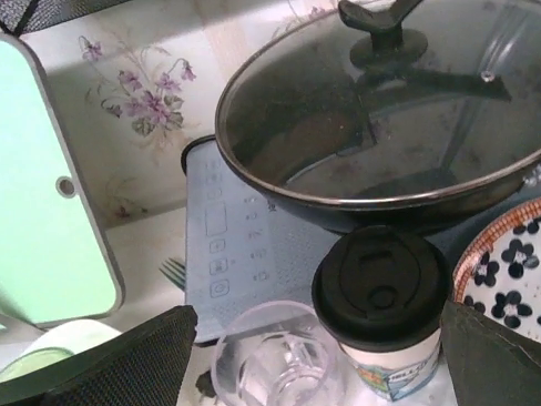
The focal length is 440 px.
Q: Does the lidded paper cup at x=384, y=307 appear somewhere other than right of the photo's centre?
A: no
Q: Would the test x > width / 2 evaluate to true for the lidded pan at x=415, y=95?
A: yes
